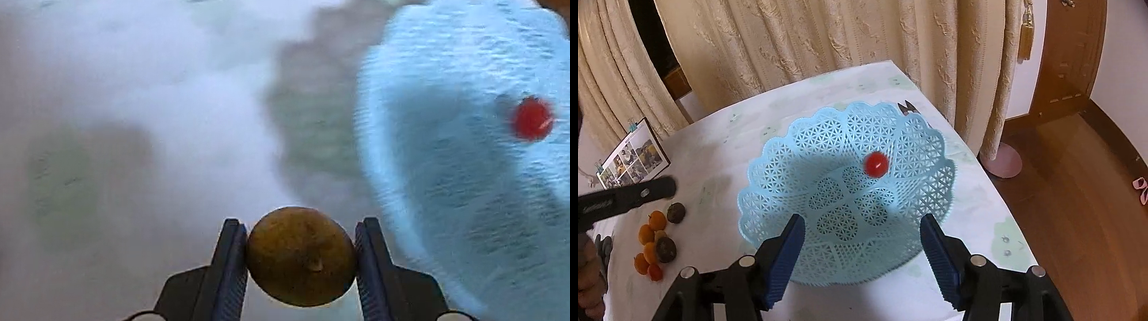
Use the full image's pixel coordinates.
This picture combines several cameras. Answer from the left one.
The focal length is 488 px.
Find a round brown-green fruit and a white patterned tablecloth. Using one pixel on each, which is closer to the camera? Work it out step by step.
Round brown-green fruit: at (300, 257), depth ≈ 11.0 cm
White patterned tablecloth: at (116, 77), depth ≈ 26.8 cm
Depths: 11.0 < 26.8
Answer: round brown-green fruit
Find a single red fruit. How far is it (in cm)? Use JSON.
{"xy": [531, 117], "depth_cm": 28.4}
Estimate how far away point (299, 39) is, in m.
0.311
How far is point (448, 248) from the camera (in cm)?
24.7
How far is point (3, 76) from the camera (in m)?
0.253
